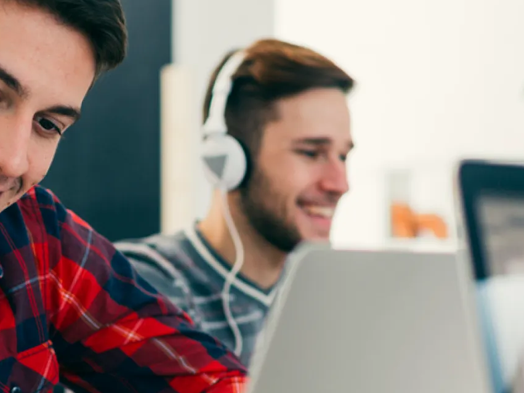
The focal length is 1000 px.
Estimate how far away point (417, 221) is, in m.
4.89
